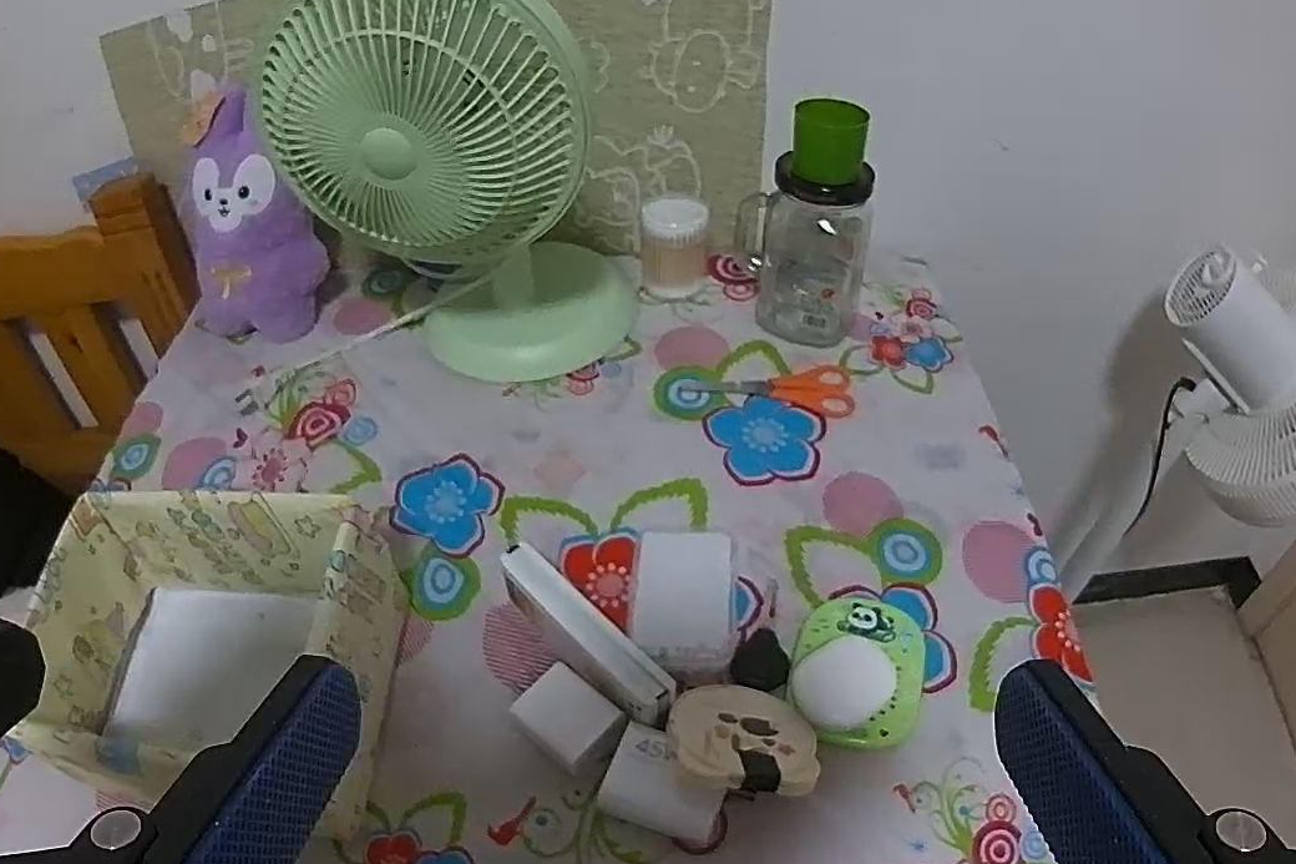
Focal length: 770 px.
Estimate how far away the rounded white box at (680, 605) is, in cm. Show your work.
Actual size ≈ 5.5 cm
Edge pixels: (630, 605), (733, 607)
Size in the image = sqrt((733 - 630)^2 + (607 - 605)^2) = 103 px
Distance = focal length * actual size / size in the image = 770 * 5.5 / 103 = 41.1 cm
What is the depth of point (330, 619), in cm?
32.1
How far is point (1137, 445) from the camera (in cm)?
91.5
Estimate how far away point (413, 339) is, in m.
0.608
